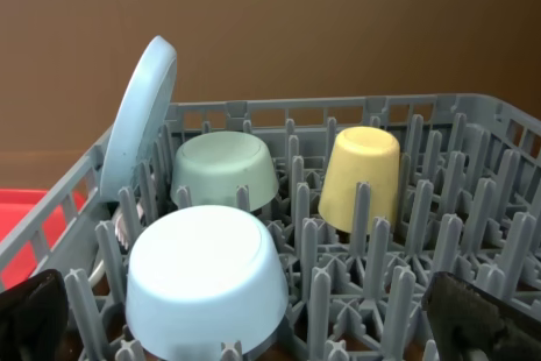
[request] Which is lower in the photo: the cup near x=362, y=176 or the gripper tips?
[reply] the gripper tips
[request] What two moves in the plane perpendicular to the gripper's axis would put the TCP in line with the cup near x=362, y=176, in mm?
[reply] right: 100 mm; down: 89 mm
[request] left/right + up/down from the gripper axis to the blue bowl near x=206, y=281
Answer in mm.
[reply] left: 26 mm; down: 96 mm
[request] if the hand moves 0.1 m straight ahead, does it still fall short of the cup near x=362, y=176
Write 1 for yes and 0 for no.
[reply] 1
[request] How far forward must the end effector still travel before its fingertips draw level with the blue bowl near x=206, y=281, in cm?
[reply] 10.4 cm
